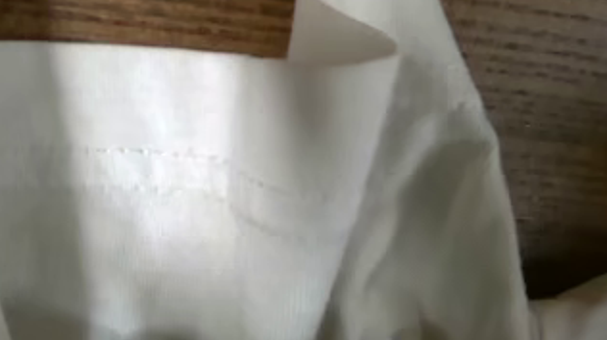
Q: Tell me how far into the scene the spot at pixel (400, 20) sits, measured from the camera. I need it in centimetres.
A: 9.7 cm
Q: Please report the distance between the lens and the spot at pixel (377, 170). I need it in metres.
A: 0.100 m
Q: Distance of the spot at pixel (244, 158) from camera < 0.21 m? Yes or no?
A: yes
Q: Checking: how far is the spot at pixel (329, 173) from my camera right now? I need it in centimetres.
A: 9.6 cm
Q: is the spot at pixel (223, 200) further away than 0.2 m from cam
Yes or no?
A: no
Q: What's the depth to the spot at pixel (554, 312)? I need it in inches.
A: 4.6 in
